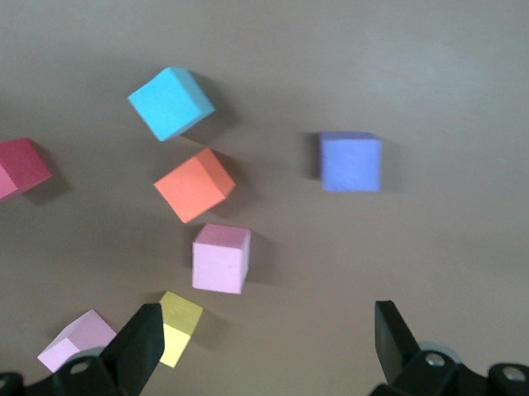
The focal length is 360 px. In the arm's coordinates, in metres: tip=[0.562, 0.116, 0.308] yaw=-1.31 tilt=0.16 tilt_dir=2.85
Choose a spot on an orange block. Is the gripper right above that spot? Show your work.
Orange block: at (199, 183)
Where the gripper would land: (302, 162)
Offset right in the image ≈ -0.115 m
Offset up in the image ≈ -0.011 m
Image right, in the arm's axes = (cos(yaw), sin(yaw)) = (cos(-1.31), sin(-1.31)) = (0.258, -0.966)
Image up, in the arm's axes = (-sin(yaw), cos(yaw)) = (0.966, 0.258)
Move = offset right × image right + offset up × image up = -0.115 × (0.258, -0.966) + (-0.011) × (0.966, 0.258) = (-0.040, 0.108) m
Goal = tip + move = (0.562, 0.116) + (-0.040, 0.108) = (0.522, 0.224) m
Length of the move = √((-0.040)² + 0.108²) = 0.115 m
Lined up (within 0.02 m)? 0.115 ≥ 0.02, so no
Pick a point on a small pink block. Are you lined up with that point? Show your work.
Small pink block: at (222, 247)
Where the gripper would land: (302, 162)
Offset right in the image ≈ -0.095 m
Offset up in the image ≈ -0.091 m
Image right, in the arm's axes = (cos(yaw), sin(yaw)) = (cos(-1.31), sin(-1.31)) = (0.258, -0.966)
Image up, in the arm's axes = (-sin(yaw), cos(yaw)) = (0.966, 0.258)
Move = offset right × image right + offset up × image up = -0.095 × (0.258, -0.966) + (-0.091) × (0.966, 0.258) = (-0.112, 0.068) m
Goal = tip + move = (0.562, 0.116) + (-0.112, 0.068) = (0.450, 0.184) m
Length of the move = √((-0.112)² + 0.068²) = 0.131 m
Lined up (within 0.02 m)? 0.131 ≥ 0.02, so no
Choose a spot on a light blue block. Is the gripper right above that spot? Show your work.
Light blue block: at (170, 103)
Where the gripper would land: (302, 162)
Offset right in the image ≈ -0.141 m
Offset up in the image ≈ 0.079 m
Image right, in the arm's axes = (cos(yaw), sin(yaw)) = (cos(-1.31), sin(-1.31)) = (0.258, -0.966)
Image up, in the arm's axes = (-sin(yaw), cos(yaw)) = (0.966, 0.258)
Move = offset right × image right + offset up × image up = -0.141 × (0.258, -0.966) + 0.079 × (0.966, 0.258) = (0.040, 0.157) m
Goal = tip + move = (0.562, 0.116) + (0.040, 0.157) = (0.602, 0.273) m
Length of the move = √(0.040² + 0.157²) = 0.162 m
Lined up (within 0.02 m)? 0.162 ≥ 0.02, so no
